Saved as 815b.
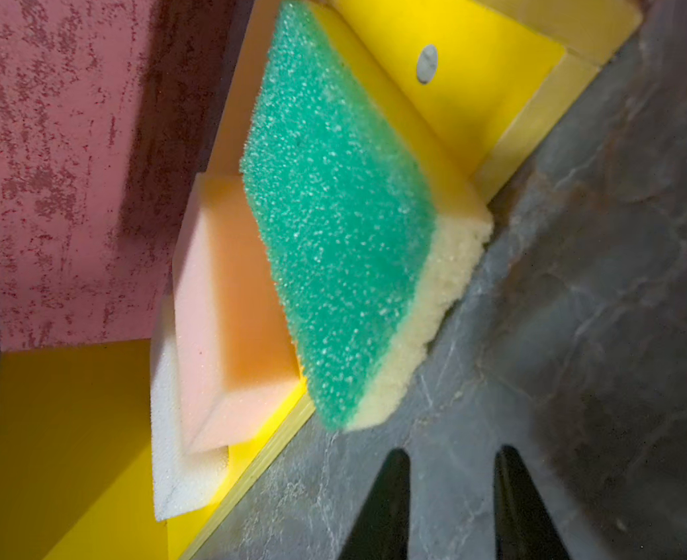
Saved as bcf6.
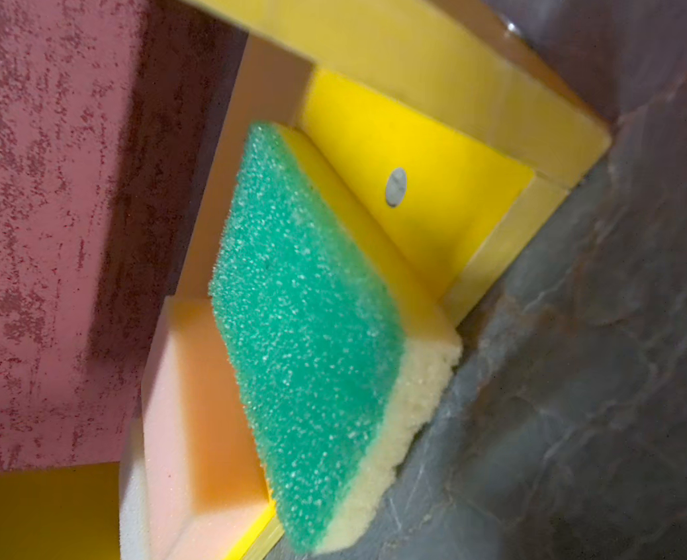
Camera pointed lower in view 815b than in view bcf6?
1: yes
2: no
1
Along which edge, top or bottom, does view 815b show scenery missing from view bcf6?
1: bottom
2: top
1
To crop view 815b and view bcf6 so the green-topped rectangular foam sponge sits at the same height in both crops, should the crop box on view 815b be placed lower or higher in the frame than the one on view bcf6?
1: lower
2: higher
2
